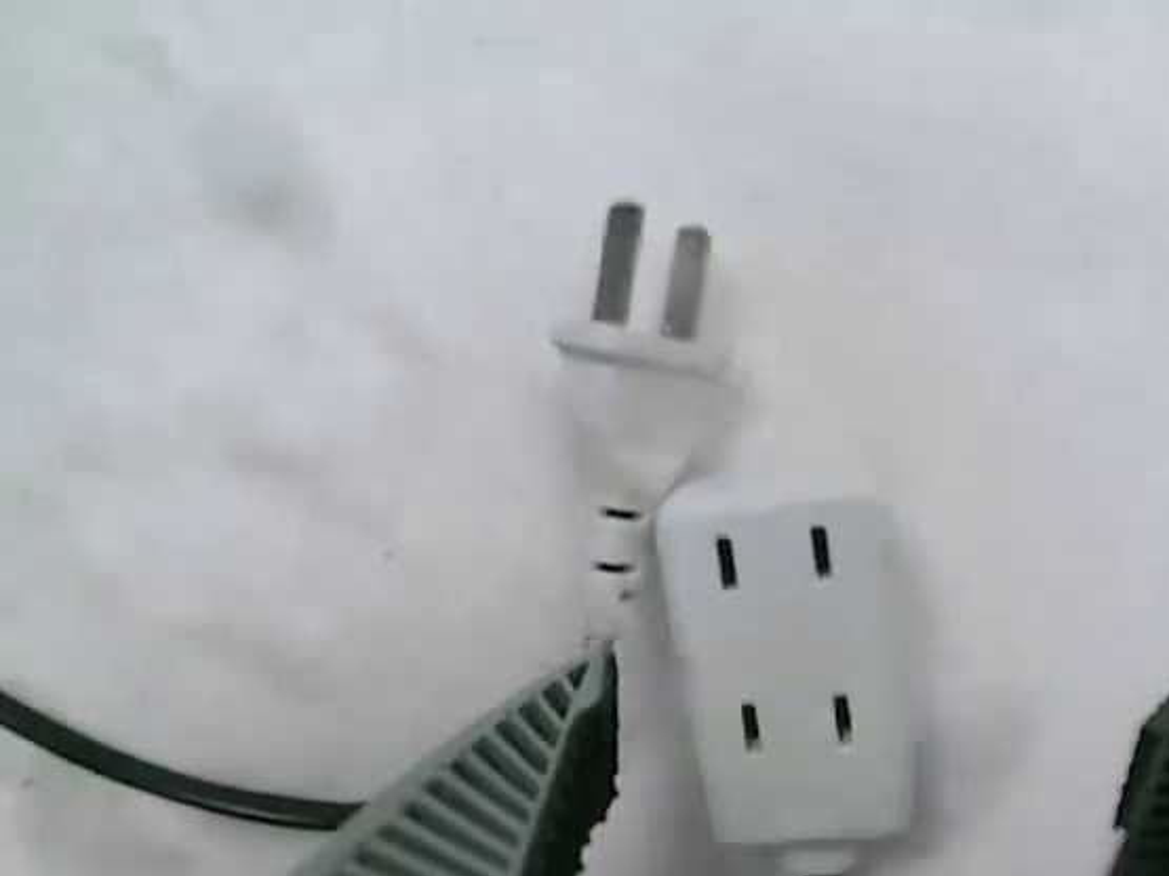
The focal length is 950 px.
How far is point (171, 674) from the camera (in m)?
0.16
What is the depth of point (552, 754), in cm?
10.7
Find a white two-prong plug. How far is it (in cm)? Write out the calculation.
Position in the image: (643, 388)
Opposite edges: (573, 425), (717, 408)
Apparent span = sqrt((717 - 573)^2 + (425 - 408)^2) = 145 px
True span: about 2.2 cm
Depth = focal length * true span / apparent span = 950 * 2.2 / 145 = 14.4 cm
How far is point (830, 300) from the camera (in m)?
0.14
